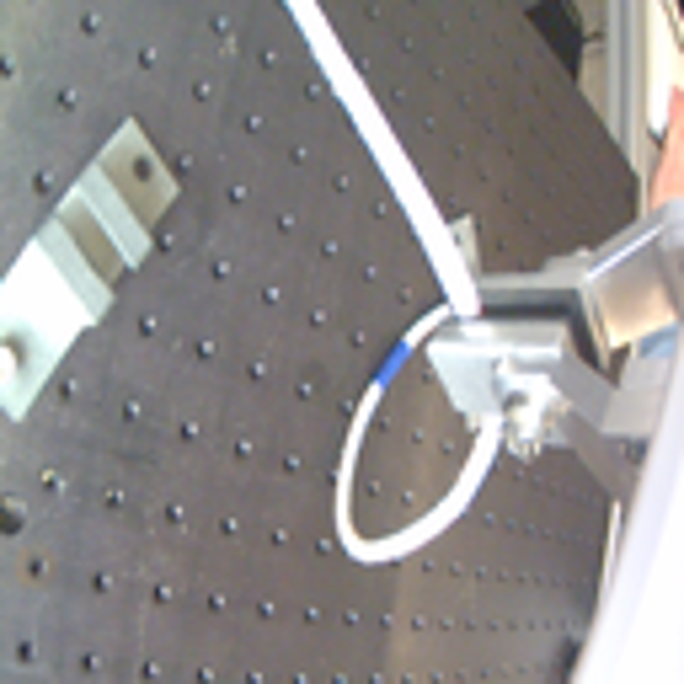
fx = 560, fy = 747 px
Kindly provide the distance between the surface at 537,563 and the bracket at 66,269. I need it in meters.
Answer:
0.335
I'd like the distance from the camera to the surface at 526,152. I need it in meters.
Answer:
0.358
Let me know the depth of the bracket at 66,269. I need it in meters.
Answer:
0.160
Measure the surface at 50,328 to the surface at 526,152, straight line. I need it in meters.
Answer:
0.305
Which is further off, the surface at 617,184 or the surface at 34,430?
Answer:
surface at 617,184
does the surface at 499,595 exceed 0.15 meters in distance from the camera
Write 1 for yes and 0 for no.
Answer:
1
Distance of the surface at 50,328 from the lens? I need it in meters.
Answer:
0.178
